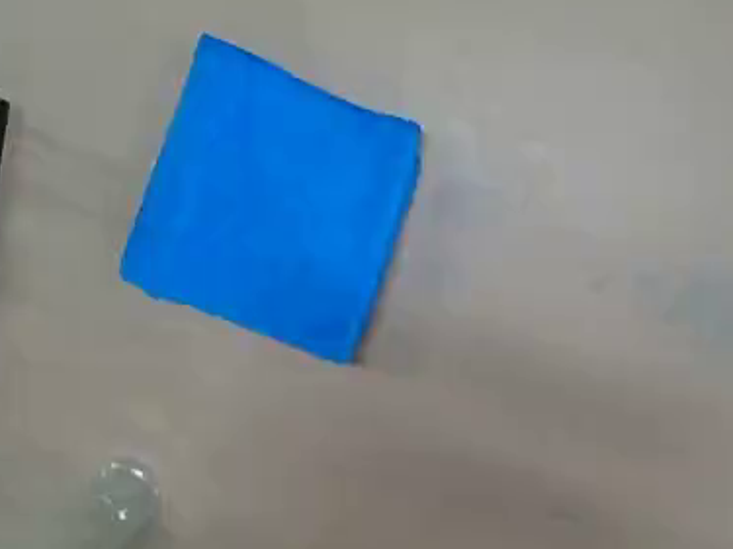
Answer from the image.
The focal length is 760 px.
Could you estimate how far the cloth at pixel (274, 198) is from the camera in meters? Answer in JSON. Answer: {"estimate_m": 0.563}
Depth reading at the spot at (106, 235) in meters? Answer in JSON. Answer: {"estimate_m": 0.616}
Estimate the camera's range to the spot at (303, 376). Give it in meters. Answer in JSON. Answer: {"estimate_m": 0.600}
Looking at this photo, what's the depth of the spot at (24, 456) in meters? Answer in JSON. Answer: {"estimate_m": 0.639}
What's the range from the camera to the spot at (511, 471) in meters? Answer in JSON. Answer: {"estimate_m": 0.580}
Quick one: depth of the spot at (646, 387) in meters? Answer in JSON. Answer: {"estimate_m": 0.561}
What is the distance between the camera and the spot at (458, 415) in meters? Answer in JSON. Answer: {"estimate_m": 0.584}
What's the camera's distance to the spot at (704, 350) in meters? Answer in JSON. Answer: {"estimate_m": 0.553}
